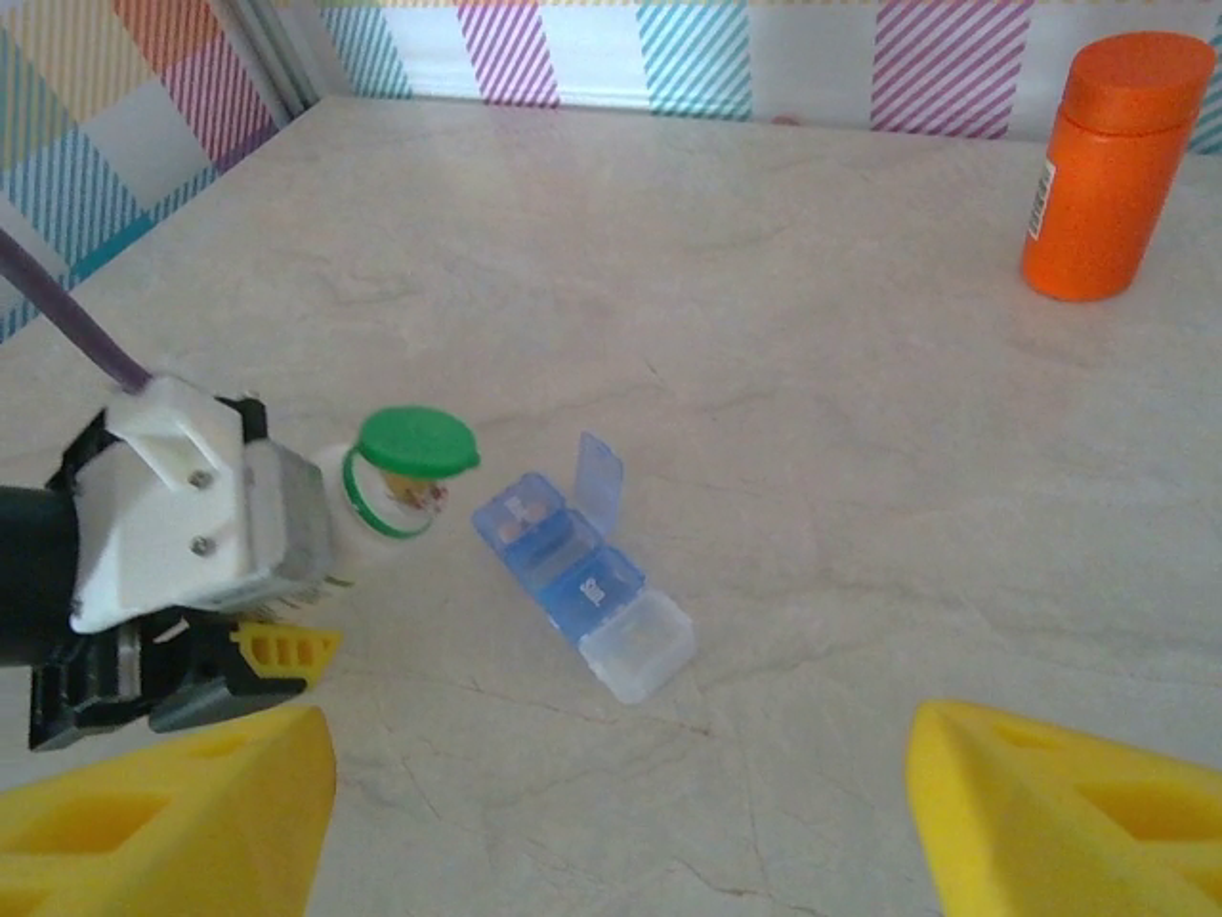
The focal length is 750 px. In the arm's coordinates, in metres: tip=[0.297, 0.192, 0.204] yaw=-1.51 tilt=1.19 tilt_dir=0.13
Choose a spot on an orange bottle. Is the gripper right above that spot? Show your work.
Orange bottle: pixel (1112, 169)
Where the gripper would land: below the picture
Gap right in the picture ≈ 0.204 m
Gap up in the picture ≈ 0.271 m
Picture right, in the arm's axes = (cos(yaw), sin(yaw)) = (cos(-1.51), sin(-1.51)) = (0.061, -0.998)
Picture up, in the arm's axes = (-sin(yaw), cos(yaw)) = (0.998, 0.061)
Move = gap right · picture right + gap up · picture up = 0.204 · (0.061, -0.998) + 0.271 · (0.998, 0.061) = (0.283, -0.187) m
Goal = tip + move = (0.297, 0.192) + (0.283, -0.187) = (0.580, 0.005) m
Distance to move = √(0.283² + (-0.187)²) = 0.339 m
Lined up (within 0.02 m)? 0.339 ≥ 0.02, so no
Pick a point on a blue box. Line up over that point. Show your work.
Blue box: pixel (583, 589)
Where the gripper would land: below the picture
Gap right in the picture ≈ -0.042 m
Gap up in the picture ≈ 0.129 m
Picture right, in the arm's axes = (cos(yaw), sin(yaw)) = (cos(-1.51), sin(-1.51)) = (0.061, -0.998)
Picture up, in the arm's axes = (-sin(yaw), cos(yaw)) = (0.998, 0.061)
Move = gap right · picture right + gap up · picture up = -0.042 · (0.061, -0.998) + 0.129 · (0.998, 0.061) = (0.126, 0.050) m
Goal = tip + move = (0.297, 0.192) + (0.126, 0.050) = (0.423, 0.242) m
Distance to move = √(0.126² + 0.050²) = 0.136 m
Lined up to begin with (within 0.02 m)? 0.136 ≥ 0.02, so no
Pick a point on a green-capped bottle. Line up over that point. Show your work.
Green-capped bottle: pixel (392, 488)
Where the gripper would land: below the picture
Gap right in the picture ≈ -0.087 m
Gap up in the picture ≈ 0.120 m
Picture right, in the arm's axes = (cos(yaw), sin(yaw)) = (cos(-1.51), sin(-1.51)) = (0.061, -0.998)
Picture up, in the arm's axes = (-sin(yaw), cos(yaw)) = (0.998, 0.061)
Move = gap right · picture right + gap up · picture up = -0.087 · (0.061, -0.998) + 0.120 · (0.998, 0.061) = (0.114, 0.094) m
Goal = tip + move = (0.297, 0.192) + (0.114, 0.094) = (0.411, 0.286) m
Distance to move = √(0.114² + 0.094²) = 0.148 m
Lined up to begin with (within 0.02 m)? 0.148 ≥ 0.02, so no
